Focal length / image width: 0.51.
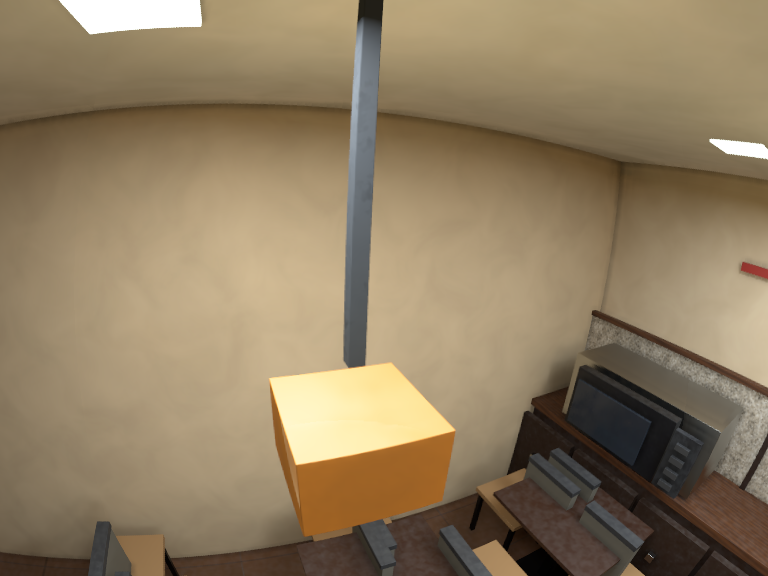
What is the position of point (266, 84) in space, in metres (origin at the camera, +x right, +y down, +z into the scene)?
(-0.439, -0.760, 1.295)

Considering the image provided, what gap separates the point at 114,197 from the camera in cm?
152.5

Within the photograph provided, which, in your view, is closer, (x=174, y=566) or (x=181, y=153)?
(x=181, y=153)

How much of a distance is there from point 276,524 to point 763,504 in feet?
11.31

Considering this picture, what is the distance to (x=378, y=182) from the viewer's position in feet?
6.66

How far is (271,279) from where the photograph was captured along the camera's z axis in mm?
1952

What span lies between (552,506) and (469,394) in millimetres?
1003

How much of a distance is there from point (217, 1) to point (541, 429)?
128.05 inches

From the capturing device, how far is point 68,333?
5.162ft

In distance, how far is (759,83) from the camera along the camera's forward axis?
51.7cm

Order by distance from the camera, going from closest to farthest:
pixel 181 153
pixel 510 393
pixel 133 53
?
pixel 133 53 < pixel 181 153 < pixel 510 393

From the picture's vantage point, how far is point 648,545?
1796 millimetres

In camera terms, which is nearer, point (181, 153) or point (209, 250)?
point (181, 153)

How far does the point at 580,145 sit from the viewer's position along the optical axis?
230.8 centimetres

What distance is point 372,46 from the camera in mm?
494

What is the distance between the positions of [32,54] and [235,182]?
46.96 inches

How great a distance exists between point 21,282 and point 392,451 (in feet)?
6.72

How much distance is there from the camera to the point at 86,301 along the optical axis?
1.58 meters

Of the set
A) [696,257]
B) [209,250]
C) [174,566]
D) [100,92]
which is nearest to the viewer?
[100,92]

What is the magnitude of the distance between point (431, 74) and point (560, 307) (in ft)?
7.52

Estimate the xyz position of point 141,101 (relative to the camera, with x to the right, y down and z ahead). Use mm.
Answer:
(-1054, -811, 1356)

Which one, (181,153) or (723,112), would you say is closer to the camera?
(723,112)

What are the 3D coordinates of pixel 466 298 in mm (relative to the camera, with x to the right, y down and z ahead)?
(524, 67, 2468)
